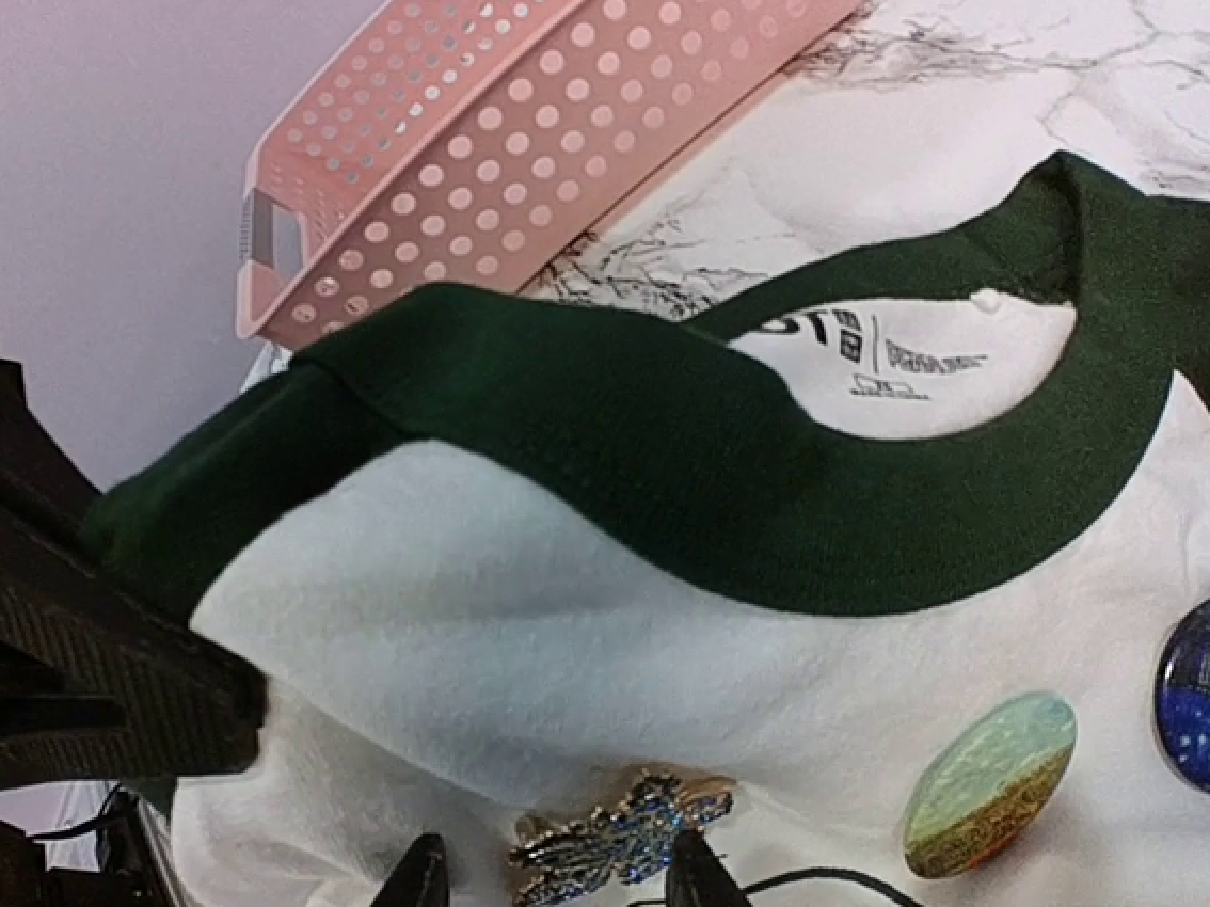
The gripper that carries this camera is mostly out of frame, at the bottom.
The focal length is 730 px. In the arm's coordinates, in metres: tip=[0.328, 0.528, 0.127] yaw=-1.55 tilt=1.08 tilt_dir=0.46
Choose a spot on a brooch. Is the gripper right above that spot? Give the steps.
Brooch: pixel (622, 844)
Going straight down, the gripper lands at: (596, 862)
Offset right in the picture ≈ 0.000 m
Offset up in the picture ≈ 0.003 m
Picture right, in the arm's axes = (cos(yaw), sin(yaw)) = (cos(-1.55), sin(-1.55)) = (0.021, -1.000)
Picture up, in the arm's axes = (-sin(yaw), cos(yaw)) = (1.000, 0.021)
Move = offset right × picture right + offset up × picture up = 0.000 × (0.021, -1.000) + 0.003 × (1.000, 0.021) = (0.003, 0.000) m
Target = tip + move = (0.328, 0.528) + (0.003, 0.000) = (0.331, 0.528) m
Distance to move = √(0.003² + 0.000²) = 0.003 m
Lined up (within 0.02 m)? 0.003 < 0.02, so yes
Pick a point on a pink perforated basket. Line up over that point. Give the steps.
Pink perforated basket: pixel (481, 124)
Going straight down, the gripper lands at: (596, 862)
Offset right in the picture ≈ -0.041 m
Offset up in the picture ≈ 0.227 m
Picture right, in the arm's axes = (cos(yaw), sin(yaw)) = (cos(-1.55), sin(-1.55)) = (0.021, -1.000)
Picture up, in the arm's axes = (-sin(yaw), cos(yaw)) = (1.000, 0.021)
Move = offset right × picture right + offset up × picture up = -0.041 × (0.021, -1.000) + 0.227 × (1.000, 0.021) = (0.226, 0.046) m
Target = tip + move = (0.328, 0.528) + (0.226, 0.046) = (0.554, 0.574) m
Distance to move = √(0.226² + 0.046²) = 0.231 m
Lined up before moving (within 0.02 m)? 0.231 ≥ 0.02, so no
